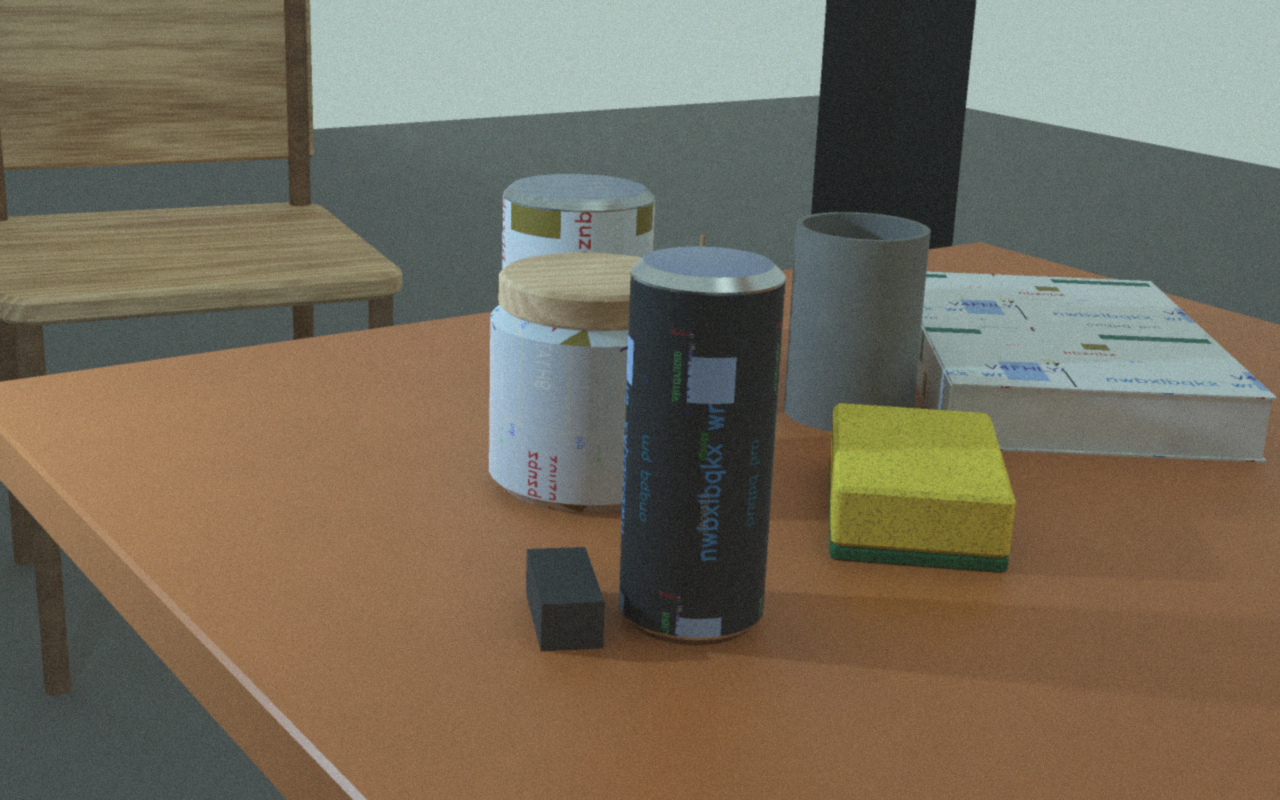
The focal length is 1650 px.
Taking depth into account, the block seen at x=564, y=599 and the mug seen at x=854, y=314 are 27.3 cm apart.
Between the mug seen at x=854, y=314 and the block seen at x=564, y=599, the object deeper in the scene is the mug.
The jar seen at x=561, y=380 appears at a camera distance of 67.6 cm.
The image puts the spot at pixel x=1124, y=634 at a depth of 60.7 cm.
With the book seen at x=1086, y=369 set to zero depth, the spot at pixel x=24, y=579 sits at 132.5 cm.
